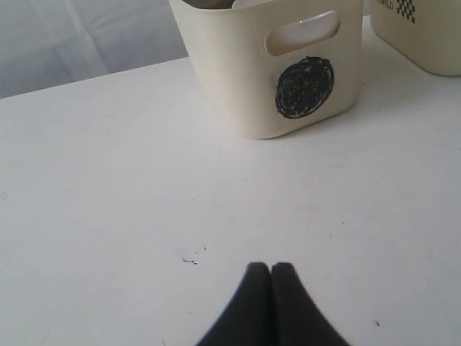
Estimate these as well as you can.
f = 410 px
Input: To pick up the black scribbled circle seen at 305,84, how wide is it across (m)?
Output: 0.071 m.
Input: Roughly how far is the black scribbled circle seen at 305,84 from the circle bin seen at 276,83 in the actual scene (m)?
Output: 0.034 m.
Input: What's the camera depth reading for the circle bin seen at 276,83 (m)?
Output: 0.415 m.
